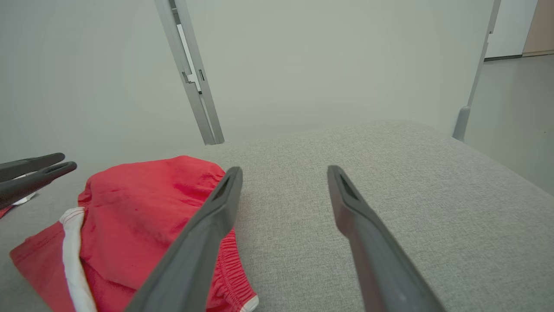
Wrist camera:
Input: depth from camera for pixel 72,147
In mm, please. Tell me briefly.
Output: The depth is 768 mm.
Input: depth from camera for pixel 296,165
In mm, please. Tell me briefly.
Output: The depth is 355 mm.
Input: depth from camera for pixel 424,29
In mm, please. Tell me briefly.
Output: The depth is 671 mm.
